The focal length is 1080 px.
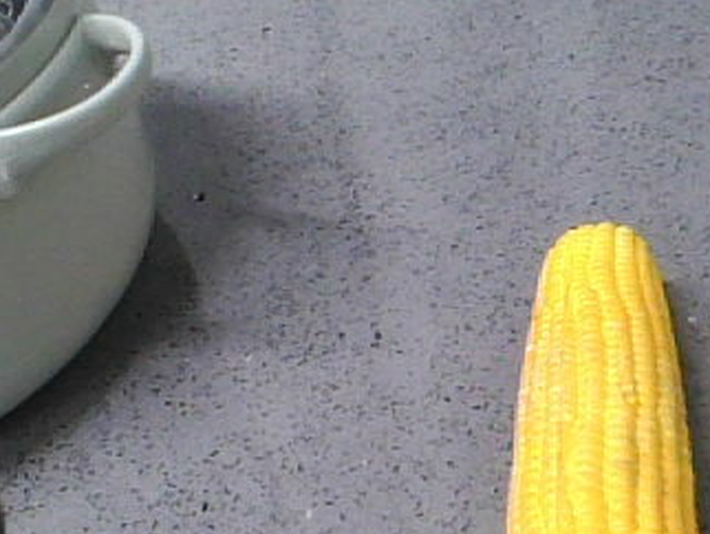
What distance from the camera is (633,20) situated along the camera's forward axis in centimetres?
53.6

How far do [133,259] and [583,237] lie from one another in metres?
0.169

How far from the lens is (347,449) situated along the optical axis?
0.370m

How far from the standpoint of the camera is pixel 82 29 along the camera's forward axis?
363 millimetres

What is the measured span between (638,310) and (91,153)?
0.190 metres

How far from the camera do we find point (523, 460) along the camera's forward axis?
0.311 metres

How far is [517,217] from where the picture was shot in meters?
0.442

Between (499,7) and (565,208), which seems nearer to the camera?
(565,208)

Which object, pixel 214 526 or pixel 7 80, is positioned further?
pixel 214 526

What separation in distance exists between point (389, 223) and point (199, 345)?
0.095 meters

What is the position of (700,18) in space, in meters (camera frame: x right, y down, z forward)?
(0.171, -0.123, 0.529)

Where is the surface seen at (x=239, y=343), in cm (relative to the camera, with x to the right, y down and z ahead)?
(-4.4, 2.9, 41.4)

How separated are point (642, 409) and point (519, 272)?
0.118 meters

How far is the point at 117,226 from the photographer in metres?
0.397

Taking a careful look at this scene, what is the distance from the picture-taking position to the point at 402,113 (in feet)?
1.670

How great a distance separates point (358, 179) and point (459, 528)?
18.3cm

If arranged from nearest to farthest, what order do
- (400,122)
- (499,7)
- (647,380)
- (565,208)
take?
(647,380)
(565,208)
(400,122)
(499,7)

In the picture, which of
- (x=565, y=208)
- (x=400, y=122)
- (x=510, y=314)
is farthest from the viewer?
(x=400, y=122)

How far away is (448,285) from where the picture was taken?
1.376 feet

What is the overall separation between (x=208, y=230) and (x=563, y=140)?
0.529ft

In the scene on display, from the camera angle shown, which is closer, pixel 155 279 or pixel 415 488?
pixel 415 488

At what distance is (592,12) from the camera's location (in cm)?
54.9

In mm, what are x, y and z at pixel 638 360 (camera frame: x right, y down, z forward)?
(84, 28, 322)
